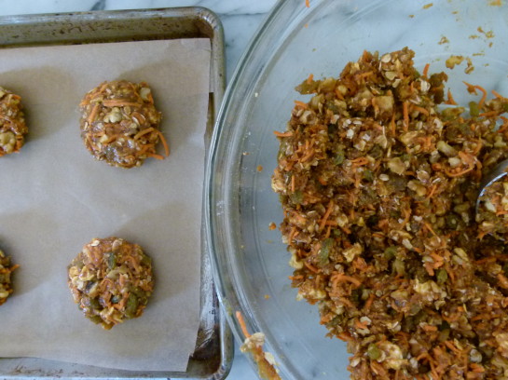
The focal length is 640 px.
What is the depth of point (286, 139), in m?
0.360
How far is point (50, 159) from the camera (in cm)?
43.5
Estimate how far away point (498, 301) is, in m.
0.357
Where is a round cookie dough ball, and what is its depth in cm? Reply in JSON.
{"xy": [111, 280], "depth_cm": 40.8}
